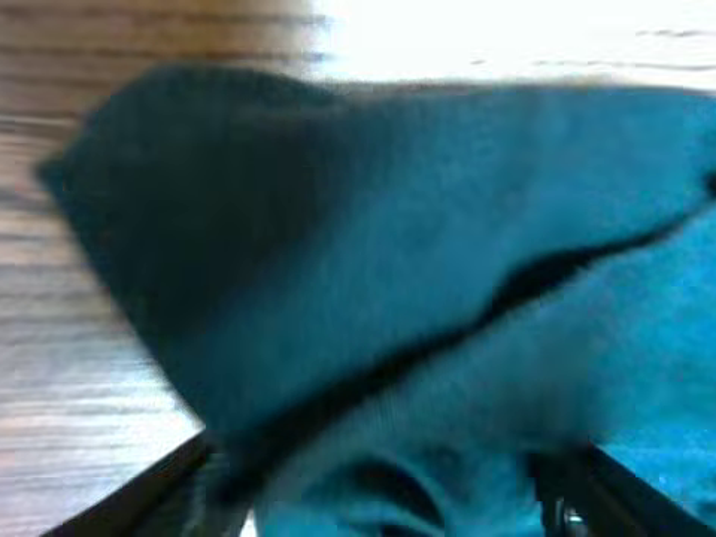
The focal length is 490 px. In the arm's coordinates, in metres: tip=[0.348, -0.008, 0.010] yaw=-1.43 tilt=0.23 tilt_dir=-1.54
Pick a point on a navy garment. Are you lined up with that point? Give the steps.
Navy garment: at (448, 282)
Going straight down, the gripper lands at: (393, 440)
Error right in the image ≈ 0.011 m
Error up in the image ≈ 0.030 m
Image right, in the arm's axes = (cos(yaw), sin(yaw)) = (cos(-1.43), sin(-1.43)) = (0.140, -0.990)
Image up, in the arm's axes = (-sin(yaw), cos(yaw)) = (0.990, 0.140)
Move = error right * image right + error up * image up = 0.011 * (0.140, -0.990) + 0.030 * (0.990, 0.140) = (0.031, -0.007) m
Target = tip + move = (0.348, -0.008) + (0.031, -0.007) = (0.379, -0.015) m
Distance to move = sqrt(0.031^2 + (-0.007)^2) = 0.032 m
Lined up (within 0.02 m)? 0.032 >= 0.02, so no
